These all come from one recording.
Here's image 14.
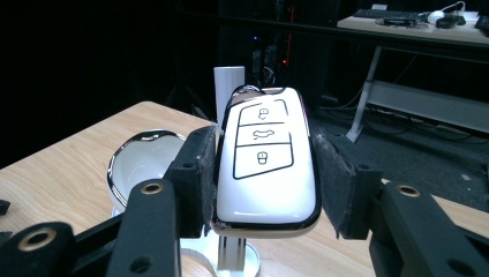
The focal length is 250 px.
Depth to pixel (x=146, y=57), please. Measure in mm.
1526 mm
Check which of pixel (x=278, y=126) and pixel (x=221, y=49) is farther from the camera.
pixel (x=221, y=49)
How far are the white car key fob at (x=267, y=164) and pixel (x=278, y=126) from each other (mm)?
23 mm
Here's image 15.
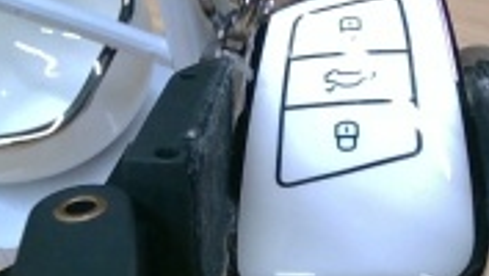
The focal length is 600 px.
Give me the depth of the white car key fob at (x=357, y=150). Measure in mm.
94 mm
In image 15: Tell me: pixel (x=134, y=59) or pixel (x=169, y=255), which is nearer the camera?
pixel (x=169, y=255)
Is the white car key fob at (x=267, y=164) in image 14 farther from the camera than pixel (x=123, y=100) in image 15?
no
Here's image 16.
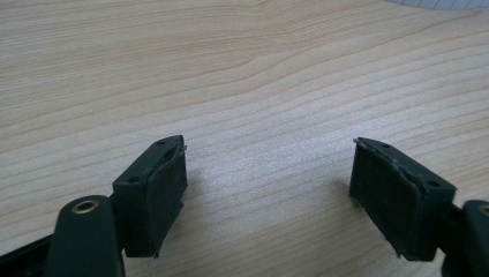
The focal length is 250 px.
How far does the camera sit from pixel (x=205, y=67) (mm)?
143 mm
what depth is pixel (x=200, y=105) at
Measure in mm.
130 mm
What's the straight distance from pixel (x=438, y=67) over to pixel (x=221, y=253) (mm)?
157 mm
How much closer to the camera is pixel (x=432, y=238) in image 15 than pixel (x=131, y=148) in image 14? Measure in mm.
261 mm
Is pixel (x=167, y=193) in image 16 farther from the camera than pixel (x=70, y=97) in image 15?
no
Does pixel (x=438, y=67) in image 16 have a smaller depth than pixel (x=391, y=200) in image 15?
no
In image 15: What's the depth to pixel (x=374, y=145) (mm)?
94 mm
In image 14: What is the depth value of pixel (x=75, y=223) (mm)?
376 mm
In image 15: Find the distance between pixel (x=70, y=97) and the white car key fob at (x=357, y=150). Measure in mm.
265 mm
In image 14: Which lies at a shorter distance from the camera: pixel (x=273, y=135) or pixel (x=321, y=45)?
pixel (x=273, y=135)
